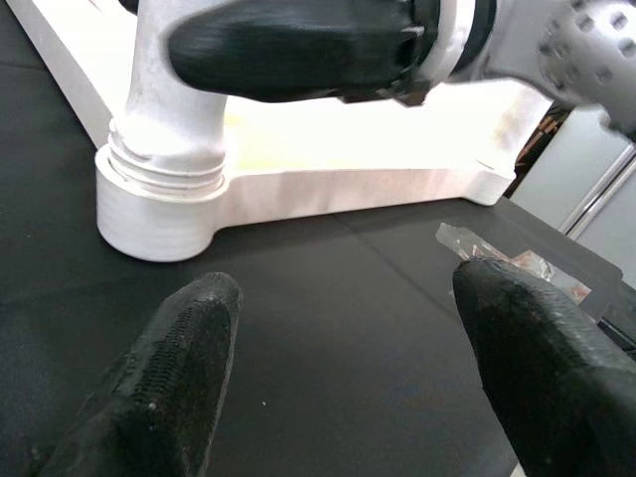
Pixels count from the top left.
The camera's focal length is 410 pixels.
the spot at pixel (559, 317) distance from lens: 67 mm.
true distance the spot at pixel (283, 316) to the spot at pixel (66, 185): 150 mm.
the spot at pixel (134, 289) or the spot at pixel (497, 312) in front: The spot at pixel (497, 312).
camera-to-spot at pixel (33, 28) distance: 351 mm.
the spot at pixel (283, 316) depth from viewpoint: 223 mm.
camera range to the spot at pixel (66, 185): 237 mm.
